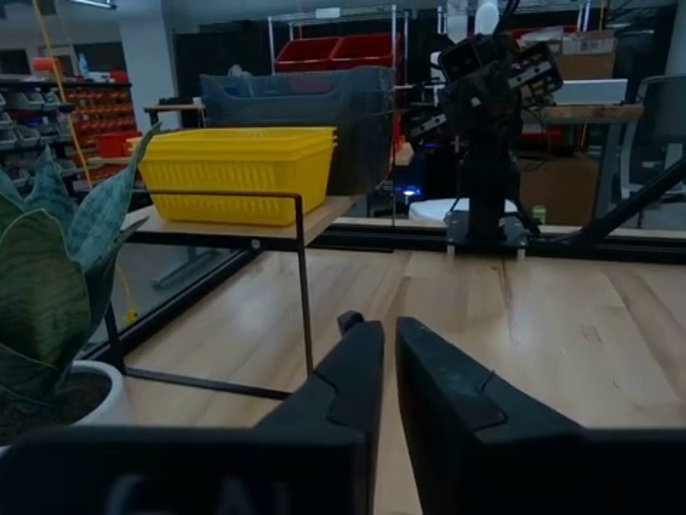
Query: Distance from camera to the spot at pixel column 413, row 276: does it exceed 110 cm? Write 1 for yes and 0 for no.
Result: 0
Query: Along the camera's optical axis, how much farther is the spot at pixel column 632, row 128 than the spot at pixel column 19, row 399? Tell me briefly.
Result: by 223.5 cm
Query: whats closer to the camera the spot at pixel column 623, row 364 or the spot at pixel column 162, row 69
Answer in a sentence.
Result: It's the spot at pixel column 623, row 364.
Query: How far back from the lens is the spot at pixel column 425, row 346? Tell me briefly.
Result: Approximately 8.8 cm.
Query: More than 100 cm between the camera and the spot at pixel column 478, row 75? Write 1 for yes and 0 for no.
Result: 0
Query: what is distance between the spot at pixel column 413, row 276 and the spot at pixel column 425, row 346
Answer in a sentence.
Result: I get 59.4 cm.
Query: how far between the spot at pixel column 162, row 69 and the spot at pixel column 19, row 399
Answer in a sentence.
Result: The distance is about 547.2 cm.
